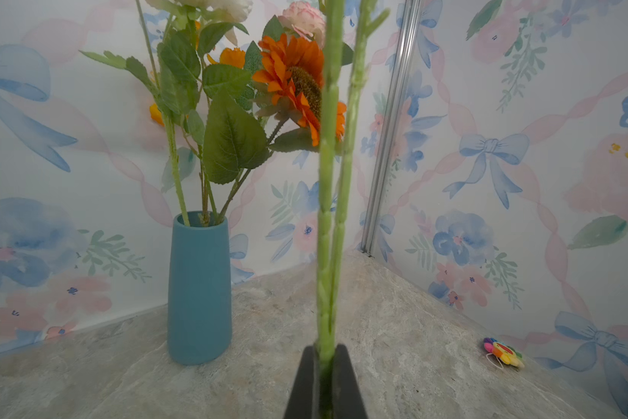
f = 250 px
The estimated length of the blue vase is 21.1 centimeters.
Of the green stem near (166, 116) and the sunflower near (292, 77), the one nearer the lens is the sunflower.
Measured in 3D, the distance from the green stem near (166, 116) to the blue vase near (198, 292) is 22.4 centimeters.
